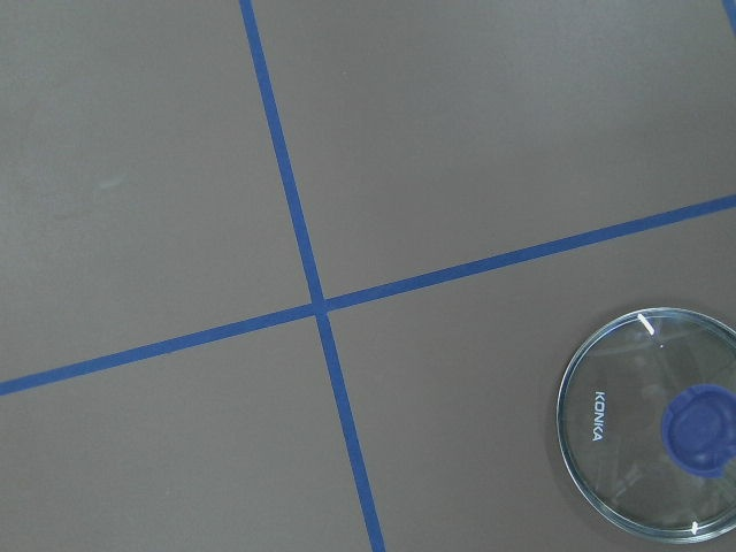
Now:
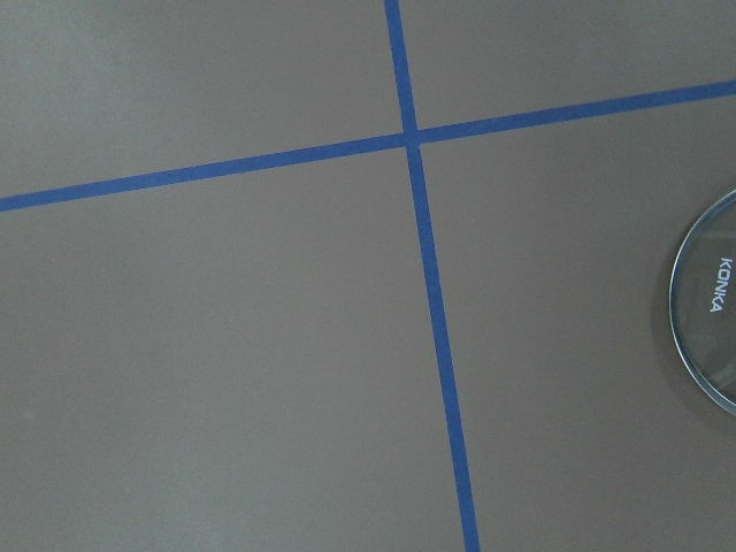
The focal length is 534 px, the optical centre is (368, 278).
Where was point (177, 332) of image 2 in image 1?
[118, 508]
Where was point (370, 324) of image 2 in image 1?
[297, 481]
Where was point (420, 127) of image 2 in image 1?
[326, 297]
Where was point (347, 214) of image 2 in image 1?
[268, 381]
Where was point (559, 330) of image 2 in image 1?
[466, 468]
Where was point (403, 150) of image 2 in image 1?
[312, 318]
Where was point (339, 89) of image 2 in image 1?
[252, 270]
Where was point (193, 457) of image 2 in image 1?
out of view
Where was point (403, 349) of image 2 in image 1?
[329, 501]
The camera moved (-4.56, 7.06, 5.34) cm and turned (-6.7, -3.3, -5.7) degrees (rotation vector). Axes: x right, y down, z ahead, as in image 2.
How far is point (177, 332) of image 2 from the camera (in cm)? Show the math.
Match in image 1: (118, 508)
Lens distortion: small
Without the rotation = (118, 508) rotated by (6.7, 3.3, 5.7) degrees = (146, 410)
Parallax in y = 410 - 332 = 78 px
Pixels from centre = 410 - 278 = 132 px
Depth = (focal length * move down - pixels from centre * move ahead) / parallax = (534 * 7.06 - 132 * 5.34) / 78 = (3770.04 - 704.88) / 78 = 3065.16 / 78 = 39.3 cm
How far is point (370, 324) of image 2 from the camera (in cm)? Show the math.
Match in image 1: (297, 481)
Lens distortion: small
Without the rotation = (297, 481) rotated by (6.7, 3.3, 5.7) degrees = (314, 405)
Parallax in y = 405 - 324 = 81 px
Pixels from centre = 405 - 278 = 127 px
Depth = (focal length * move down - pixels from centre * move ahead) / parallax = (534 * 7.06 - 127 * 5.34) / 81 = (3770.04 - 678.18) / 81 = 3091.86 / 81 = 38.2 cm
